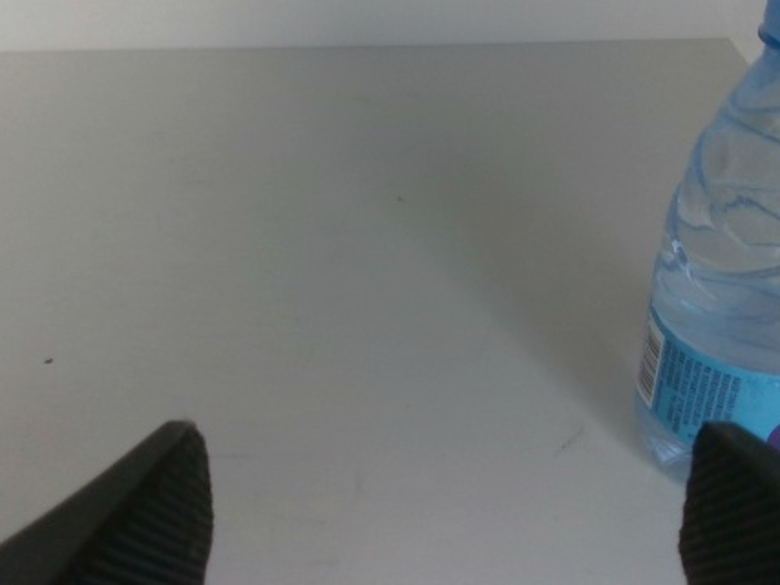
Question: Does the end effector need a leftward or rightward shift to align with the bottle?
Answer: right

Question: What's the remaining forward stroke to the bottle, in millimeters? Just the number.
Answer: 107

